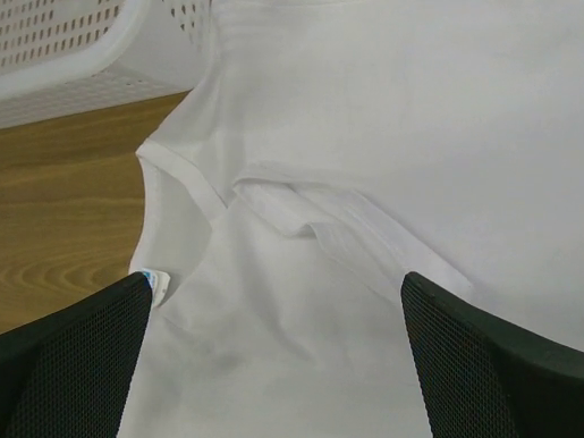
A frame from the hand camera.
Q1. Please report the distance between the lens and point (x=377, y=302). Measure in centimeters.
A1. Around 24.0 cm.

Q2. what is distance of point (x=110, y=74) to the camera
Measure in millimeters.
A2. Close to 248 mm.

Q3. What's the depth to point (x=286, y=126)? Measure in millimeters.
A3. It's 279 mm away.

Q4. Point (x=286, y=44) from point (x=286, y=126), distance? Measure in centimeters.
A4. It's about 5.5 cm.

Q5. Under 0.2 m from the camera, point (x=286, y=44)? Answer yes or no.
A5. no

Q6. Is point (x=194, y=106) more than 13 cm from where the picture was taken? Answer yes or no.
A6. yes

